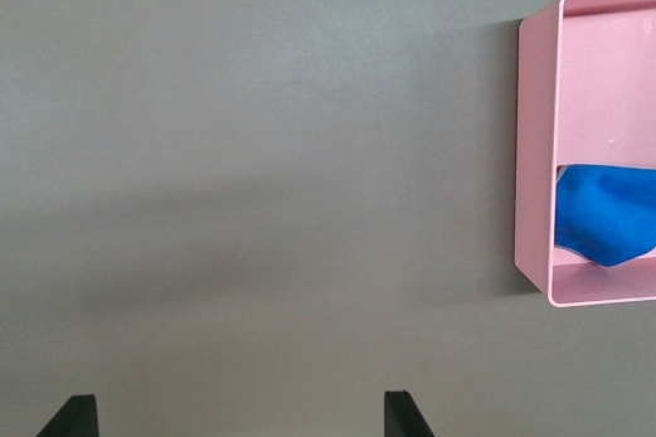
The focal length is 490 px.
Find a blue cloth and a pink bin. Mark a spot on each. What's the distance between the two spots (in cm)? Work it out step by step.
Blue cloth: at (615, 214), depth ≈ 54.3 cm
Pink bin: at (597, 49), depth ≈ 55.3 cm
Difference across the image ≈ 19.0 cm
Depth difference = 55.3 - 54.3 = 1.0 cm
Distance = √(difference across the image² + depth difference²) = √(19.0² + 1.0²) = 19.0 cm
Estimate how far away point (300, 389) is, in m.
0.665
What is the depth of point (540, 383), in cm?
65.3
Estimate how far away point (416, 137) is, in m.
0.582
